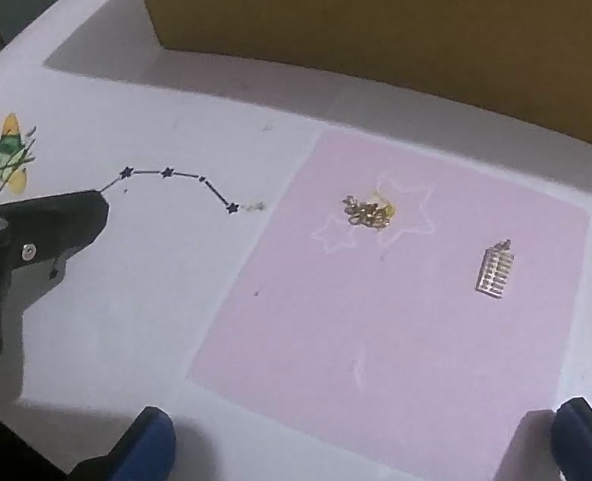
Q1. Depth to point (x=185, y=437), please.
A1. 4.5 inches

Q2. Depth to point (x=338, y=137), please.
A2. 6.3 inches

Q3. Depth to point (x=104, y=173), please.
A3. 6.6 inches

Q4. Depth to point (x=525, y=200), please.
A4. 5.4 inches

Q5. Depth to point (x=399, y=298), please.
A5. 5.0 inches

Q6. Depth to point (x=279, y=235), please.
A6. 5.6 inches

